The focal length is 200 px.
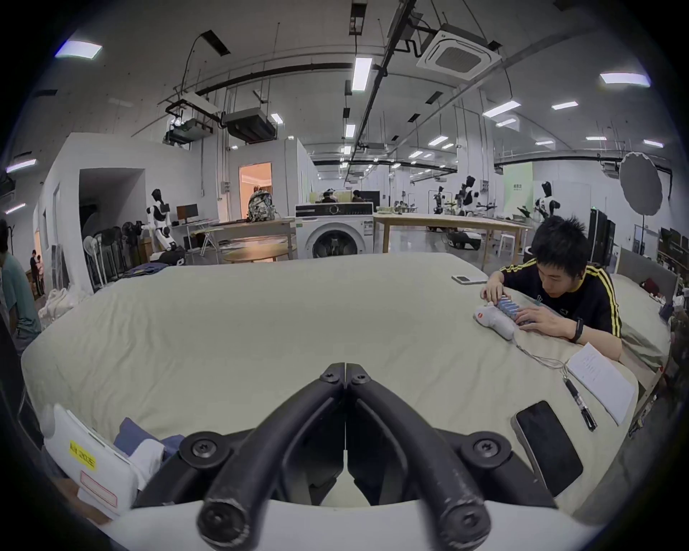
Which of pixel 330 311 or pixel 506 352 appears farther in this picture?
pixel 330 311

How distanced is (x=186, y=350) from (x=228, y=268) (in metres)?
0.646

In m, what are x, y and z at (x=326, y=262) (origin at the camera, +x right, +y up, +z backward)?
(-0.085, 0.064, -0.959)

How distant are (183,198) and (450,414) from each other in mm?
6560

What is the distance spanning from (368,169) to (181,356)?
810.6cm

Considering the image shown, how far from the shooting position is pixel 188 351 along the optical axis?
1.121 feet

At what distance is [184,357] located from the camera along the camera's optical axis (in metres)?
0.321

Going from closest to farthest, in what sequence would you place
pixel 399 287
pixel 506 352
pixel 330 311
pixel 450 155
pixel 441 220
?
pixel 506 352
pixel 330 311
pixel 399 287
pixel 441 220
pixel 450 155

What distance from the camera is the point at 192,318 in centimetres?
46.8

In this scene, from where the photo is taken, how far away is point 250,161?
5334 millimetres

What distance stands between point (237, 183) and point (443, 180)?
7235mm

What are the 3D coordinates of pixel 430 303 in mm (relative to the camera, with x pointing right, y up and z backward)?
(242, -79, -539)

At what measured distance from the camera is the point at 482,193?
198.99 inches

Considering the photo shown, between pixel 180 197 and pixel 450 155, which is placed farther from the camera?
pixel 450 155

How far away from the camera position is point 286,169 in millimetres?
5553

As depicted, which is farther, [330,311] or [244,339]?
[330,311]

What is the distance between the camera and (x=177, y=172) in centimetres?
381.9

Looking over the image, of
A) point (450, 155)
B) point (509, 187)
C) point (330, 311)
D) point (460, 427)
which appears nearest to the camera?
point (460, 427)

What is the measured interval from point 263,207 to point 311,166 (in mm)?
6729

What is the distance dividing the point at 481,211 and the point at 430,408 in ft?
14.621

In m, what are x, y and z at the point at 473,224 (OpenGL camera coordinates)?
(1.119, 0.446, -1.501)

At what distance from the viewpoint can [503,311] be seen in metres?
0.454

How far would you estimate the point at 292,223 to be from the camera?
1.538m
